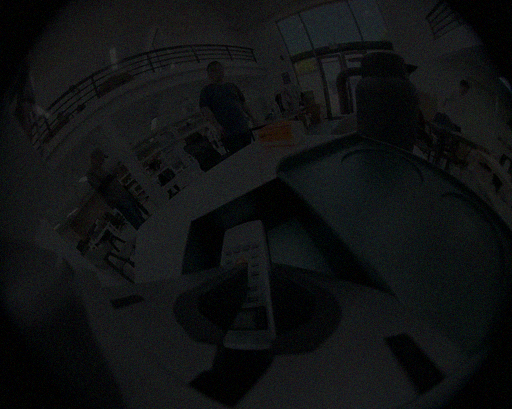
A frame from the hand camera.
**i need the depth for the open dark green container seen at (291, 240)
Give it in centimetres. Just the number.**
13.6

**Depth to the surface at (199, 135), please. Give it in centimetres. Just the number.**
188.5

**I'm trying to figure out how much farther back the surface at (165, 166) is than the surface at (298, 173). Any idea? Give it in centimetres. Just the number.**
206.4

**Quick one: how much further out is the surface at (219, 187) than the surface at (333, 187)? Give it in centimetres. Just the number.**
23.2

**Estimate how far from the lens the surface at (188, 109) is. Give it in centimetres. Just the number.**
216.8

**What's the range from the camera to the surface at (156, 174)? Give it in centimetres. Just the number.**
206.6

